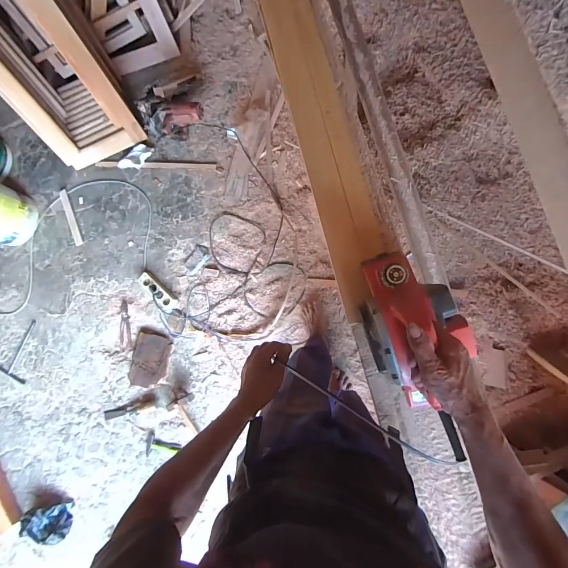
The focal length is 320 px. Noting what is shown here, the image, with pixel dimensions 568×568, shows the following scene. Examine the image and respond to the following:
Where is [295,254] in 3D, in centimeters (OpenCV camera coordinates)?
(4.6, -12.2, 135.3)

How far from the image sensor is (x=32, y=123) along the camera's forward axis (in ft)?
4.740

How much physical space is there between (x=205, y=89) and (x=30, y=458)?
1.867m

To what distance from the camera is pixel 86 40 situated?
1441mm

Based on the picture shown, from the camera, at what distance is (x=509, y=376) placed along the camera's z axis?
3.611ft

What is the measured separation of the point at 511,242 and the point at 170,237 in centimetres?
133.1

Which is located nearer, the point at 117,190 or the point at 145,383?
the point at 145,383

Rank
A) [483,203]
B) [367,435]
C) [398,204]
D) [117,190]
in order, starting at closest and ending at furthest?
[367,435] → [398,204] → [483,203] → [117,190]

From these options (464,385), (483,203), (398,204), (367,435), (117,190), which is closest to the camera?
(464,385)

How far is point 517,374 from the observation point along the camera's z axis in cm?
109.3

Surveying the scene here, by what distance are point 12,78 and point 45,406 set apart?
1431mm

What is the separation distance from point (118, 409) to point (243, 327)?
67.8cm

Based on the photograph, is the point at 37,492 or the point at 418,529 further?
the point at 37,492

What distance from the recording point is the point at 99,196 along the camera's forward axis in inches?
61.89

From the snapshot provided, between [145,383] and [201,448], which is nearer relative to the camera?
[201,448]

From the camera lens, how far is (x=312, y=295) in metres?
1.348

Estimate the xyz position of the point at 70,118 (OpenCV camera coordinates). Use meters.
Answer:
(-1.040, -0.803, 1.573)

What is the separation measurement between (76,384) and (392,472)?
152.3 cm

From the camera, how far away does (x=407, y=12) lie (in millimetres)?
1191

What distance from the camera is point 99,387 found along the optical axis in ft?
4.799

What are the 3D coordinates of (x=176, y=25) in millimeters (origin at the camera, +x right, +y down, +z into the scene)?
(-515, -1235, 1547)

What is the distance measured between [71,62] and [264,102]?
29.87 inches

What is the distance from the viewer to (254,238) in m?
1.407
